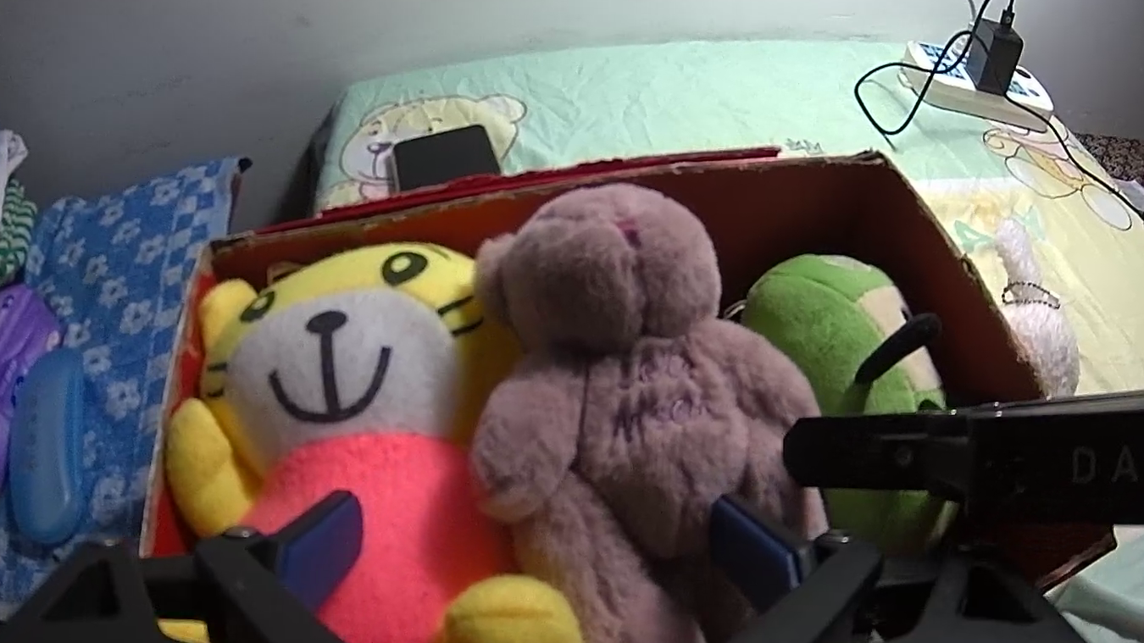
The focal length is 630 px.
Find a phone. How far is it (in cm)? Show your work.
Position in the image: (444, 156)
Edges: (387, 168), (493, 148)
Size in the image = sqrt((493 - 387)**2 + (168 - 148)**2) = 108 px
True size ~ 8.0 cm
Distance = focal length * true size / size in the image = 630 * 8.0 / 108 = 46.7 cm
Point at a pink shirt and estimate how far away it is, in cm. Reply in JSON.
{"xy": [413, 526], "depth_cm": 15.7}
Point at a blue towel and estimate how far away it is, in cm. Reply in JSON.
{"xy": [122, 294], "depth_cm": 42.0}
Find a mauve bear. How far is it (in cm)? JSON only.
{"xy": [630, 379], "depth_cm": 15.9}
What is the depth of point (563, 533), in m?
0.15
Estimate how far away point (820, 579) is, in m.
0.08
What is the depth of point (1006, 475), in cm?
8.0
